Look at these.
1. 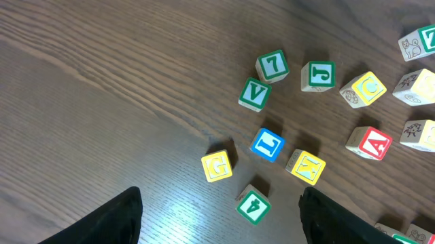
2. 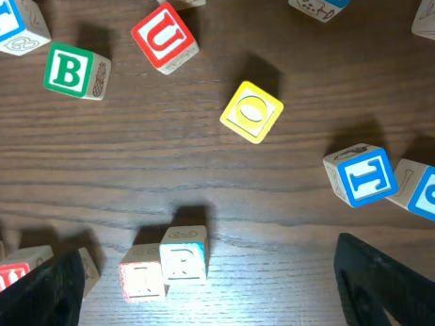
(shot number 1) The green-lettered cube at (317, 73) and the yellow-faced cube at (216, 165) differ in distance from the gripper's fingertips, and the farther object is the green-lettered cube.
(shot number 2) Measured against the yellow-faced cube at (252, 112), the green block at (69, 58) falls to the left in the image.
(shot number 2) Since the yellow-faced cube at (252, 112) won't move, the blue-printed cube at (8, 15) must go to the right in the image to meet it.
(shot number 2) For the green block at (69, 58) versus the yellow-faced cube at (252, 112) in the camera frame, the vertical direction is up.
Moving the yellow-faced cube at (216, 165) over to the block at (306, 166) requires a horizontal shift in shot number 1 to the right.
